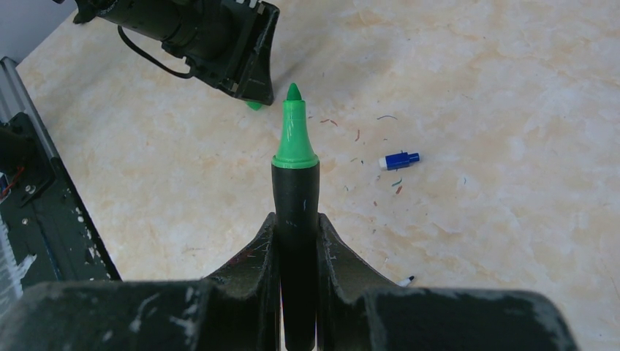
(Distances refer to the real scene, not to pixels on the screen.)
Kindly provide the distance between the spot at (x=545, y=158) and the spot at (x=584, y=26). 15.5 centimeters
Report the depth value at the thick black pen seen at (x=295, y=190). 10.2 centimeters
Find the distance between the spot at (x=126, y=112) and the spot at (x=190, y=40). 28.1 centimeters
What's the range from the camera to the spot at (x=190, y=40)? 28.2 centimeters
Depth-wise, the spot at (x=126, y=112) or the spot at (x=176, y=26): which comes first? the spot at (x=176, y=26)
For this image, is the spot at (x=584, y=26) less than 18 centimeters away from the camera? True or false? false
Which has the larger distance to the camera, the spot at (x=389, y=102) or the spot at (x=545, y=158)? the spot at (x=389, y=102)
